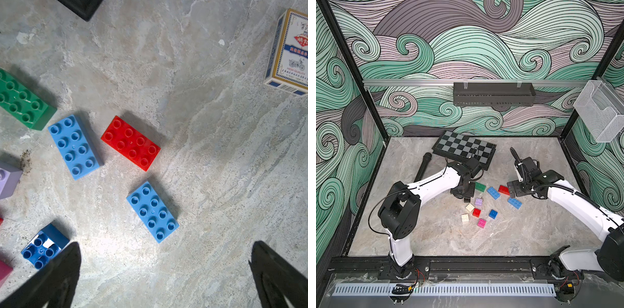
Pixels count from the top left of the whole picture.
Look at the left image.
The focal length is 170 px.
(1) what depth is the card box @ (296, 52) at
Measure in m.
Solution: Looks like 0.217 m.
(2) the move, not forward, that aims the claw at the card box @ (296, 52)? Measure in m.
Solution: About 0.166 m right and 0.095 m up.
